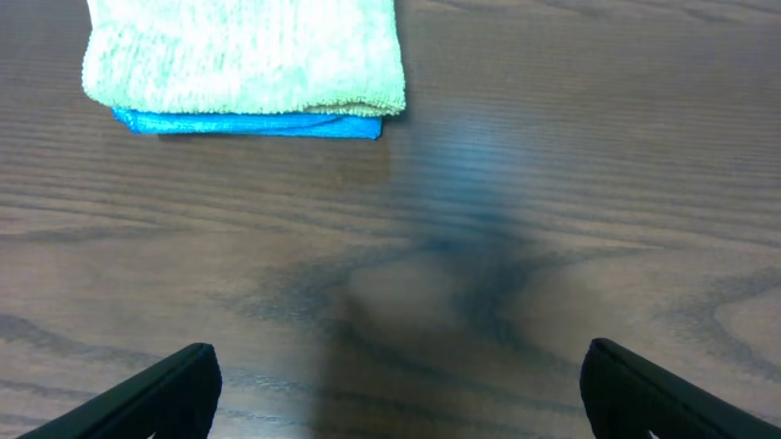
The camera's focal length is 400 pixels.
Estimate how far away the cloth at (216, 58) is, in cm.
19.1
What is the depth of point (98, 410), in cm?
6.5
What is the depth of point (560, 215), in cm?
22.0
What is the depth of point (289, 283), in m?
0.20
